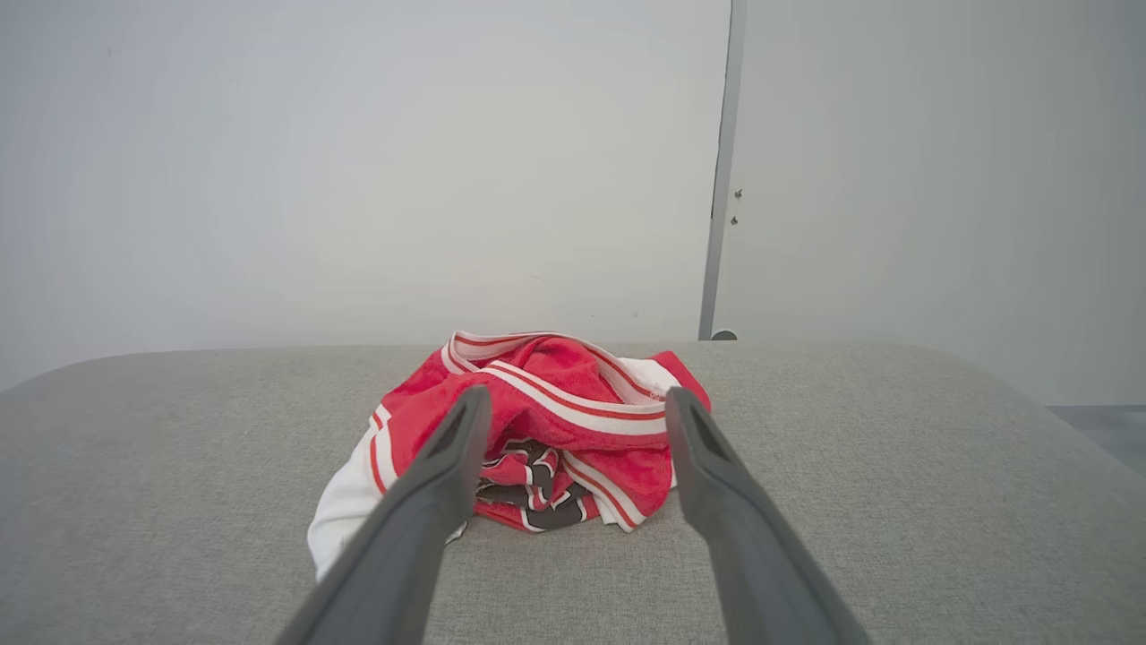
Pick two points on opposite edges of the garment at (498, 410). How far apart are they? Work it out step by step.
Real size: about 12.2 cm
Opposite edges: (488, 337), (516, 528)
Apparent size = sqrt((516 - 488)^2 + (528 - 337)^2) = 193 px
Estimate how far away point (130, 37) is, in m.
0.539
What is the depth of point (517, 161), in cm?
59.0
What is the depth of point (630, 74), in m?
0.550
